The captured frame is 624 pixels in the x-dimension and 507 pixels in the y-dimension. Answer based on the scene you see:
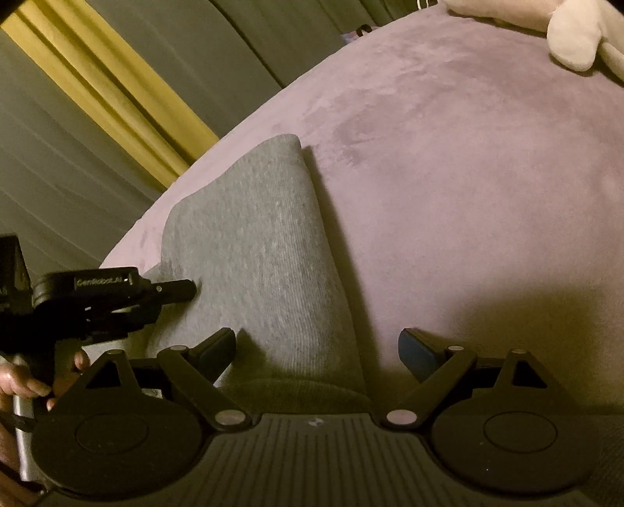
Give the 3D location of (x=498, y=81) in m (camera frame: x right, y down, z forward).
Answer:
(0.191, -0.199, 0.217)

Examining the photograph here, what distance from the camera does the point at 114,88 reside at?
2.394ft

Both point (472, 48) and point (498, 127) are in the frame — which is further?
point (472, 48)

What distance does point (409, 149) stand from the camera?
0.233m

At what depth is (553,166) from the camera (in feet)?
0.505

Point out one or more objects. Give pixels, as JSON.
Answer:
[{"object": "pants", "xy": [265, 250]}]

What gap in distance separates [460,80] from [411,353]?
29.8cm

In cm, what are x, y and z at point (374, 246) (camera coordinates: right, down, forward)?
(4.0, -1.6, 20.3)

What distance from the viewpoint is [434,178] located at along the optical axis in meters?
0.205

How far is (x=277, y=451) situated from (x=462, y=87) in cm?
33.8

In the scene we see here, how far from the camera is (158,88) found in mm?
829

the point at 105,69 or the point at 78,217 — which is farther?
the point at 78,217

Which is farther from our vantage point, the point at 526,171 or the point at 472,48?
the point at 472,48

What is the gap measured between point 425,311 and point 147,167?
1.249 metres

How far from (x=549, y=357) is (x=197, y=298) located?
0.238 m

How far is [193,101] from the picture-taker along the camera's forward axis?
3.052 feet

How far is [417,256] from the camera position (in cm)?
18.2

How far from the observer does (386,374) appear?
0.151 m
